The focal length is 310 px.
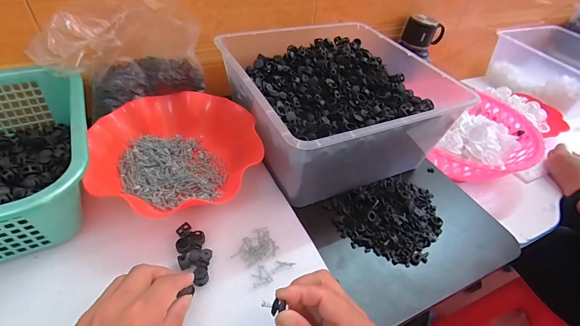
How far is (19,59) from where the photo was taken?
0.45 m

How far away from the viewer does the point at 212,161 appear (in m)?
0.47

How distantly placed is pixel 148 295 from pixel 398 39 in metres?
0.73

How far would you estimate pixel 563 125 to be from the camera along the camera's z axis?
2.462 ft

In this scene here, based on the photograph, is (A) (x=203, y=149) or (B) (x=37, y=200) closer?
(B) (x=37, y=200)

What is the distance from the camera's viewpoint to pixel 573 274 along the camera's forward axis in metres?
0.63

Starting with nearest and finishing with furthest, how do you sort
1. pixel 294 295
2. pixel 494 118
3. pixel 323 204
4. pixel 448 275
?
pixel 294 295, pixel 448 275, pixel 323 204, pixel 494 118

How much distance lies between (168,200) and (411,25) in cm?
62.4

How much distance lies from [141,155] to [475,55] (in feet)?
3.10

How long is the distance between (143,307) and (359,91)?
42.6 centimetres

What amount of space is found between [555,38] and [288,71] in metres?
0.88

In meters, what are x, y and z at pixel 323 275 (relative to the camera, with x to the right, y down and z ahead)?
(0.031, 0.104, 0.289)

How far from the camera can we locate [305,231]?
1.306 feet

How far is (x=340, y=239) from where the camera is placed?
0.41 metres

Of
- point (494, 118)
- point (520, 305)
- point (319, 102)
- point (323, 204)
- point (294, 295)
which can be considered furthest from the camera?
point (520, 305)

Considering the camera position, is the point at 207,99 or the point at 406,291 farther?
the point at 207,99

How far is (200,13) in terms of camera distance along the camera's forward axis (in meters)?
0.52

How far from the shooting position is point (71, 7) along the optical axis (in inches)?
17.38

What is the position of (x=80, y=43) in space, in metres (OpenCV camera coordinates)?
(-0.301, -0.172, 0.451)

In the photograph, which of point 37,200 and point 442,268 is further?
point 442,268

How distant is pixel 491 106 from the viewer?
72.5 centimetres

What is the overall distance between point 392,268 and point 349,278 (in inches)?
2.32

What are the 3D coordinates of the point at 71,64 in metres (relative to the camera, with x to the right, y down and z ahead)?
(-0.315, -0.142, 0.454)
